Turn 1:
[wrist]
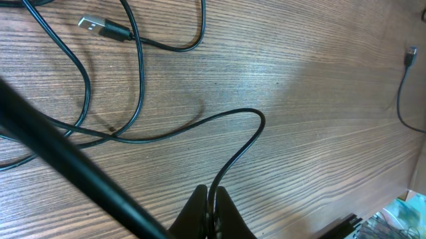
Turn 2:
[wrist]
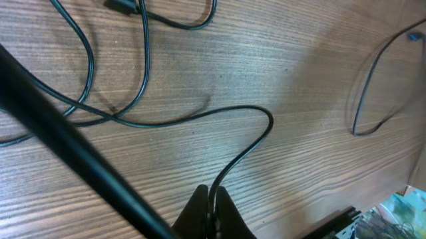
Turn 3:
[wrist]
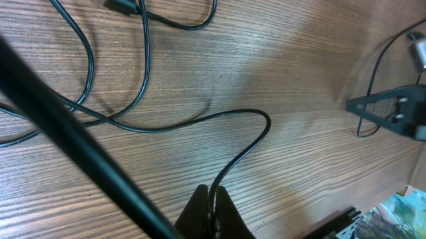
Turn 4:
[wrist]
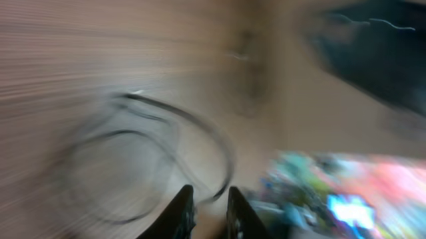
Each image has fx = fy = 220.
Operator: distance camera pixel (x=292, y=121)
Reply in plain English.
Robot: That's 883 millimeters.
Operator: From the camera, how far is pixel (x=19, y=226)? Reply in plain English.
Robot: Its depth is about 182 millimeters.
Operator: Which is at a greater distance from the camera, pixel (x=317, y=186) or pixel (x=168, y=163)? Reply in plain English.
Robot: Pixel (x=317, y=186), it's more distant.
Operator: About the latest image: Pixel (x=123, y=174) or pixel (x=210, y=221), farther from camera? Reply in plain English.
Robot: Pixel (x=210, y=221), by depth.
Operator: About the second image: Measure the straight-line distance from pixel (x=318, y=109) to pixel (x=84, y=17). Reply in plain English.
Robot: Roughly 292 millimeters in a straight line.
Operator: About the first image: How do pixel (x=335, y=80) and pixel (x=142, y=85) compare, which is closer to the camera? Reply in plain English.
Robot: Going with pixel (x=142, y=85).
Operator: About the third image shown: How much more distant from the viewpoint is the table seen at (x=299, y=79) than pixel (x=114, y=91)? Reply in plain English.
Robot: Roughly 106 millimeters.
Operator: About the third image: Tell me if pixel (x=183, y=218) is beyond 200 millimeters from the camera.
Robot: no
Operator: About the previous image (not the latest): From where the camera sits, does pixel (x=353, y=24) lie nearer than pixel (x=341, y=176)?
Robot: yes
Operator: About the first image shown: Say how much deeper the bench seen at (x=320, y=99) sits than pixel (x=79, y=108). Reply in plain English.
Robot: Estimated 158 millimeters.
